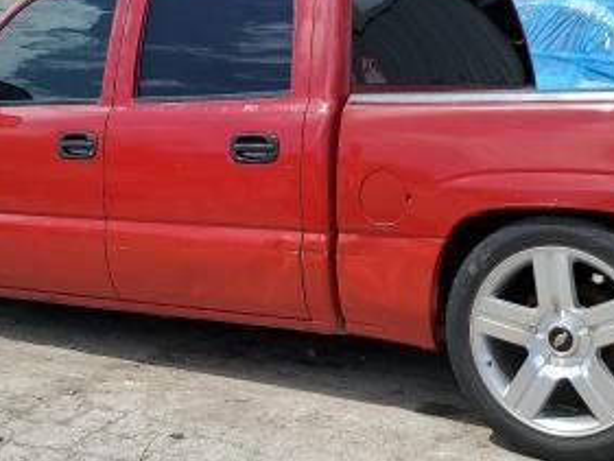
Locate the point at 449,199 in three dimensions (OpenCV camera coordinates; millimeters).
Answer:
(490, -105, 3742)

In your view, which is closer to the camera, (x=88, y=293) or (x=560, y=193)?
(x=560, y=193)

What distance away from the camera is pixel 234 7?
4.41 metres

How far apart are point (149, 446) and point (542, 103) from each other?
5.96ft

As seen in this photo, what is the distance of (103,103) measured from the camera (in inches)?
186

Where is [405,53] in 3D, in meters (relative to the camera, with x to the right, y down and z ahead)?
(0.40, -0.72, 4.45)

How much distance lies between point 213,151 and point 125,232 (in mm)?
583

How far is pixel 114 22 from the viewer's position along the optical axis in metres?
4.78

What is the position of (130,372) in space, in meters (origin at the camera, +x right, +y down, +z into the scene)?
(-0.77, 0.62, 4.87)

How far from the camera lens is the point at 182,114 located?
443 cm

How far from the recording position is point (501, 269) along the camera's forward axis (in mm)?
3674

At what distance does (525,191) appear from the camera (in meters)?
3.57

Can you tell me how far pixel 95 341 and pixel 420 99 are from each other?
2362 mm

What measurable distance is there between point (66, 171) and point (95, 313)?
140cm

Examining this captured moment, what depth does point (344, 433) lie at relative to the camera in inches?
158

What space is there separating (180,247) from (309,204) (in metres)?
0.66

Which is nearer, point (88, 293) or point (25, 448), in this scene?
point (25, 448)

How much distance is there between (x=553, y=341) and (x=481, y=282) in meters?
0.32

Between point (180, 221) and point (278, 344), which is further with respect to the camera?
point (278, 344)

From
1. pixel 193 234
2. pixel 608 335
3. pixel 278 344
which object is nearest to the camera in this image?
pixel 608 335

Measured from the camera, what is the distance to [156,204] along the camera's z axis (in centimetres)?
450

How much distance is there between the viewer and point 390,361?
16.4 feet

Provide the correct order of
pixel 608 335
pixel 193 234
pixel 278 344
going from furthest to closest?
pixel 278 344
pixel 193 234
pixel 608 335
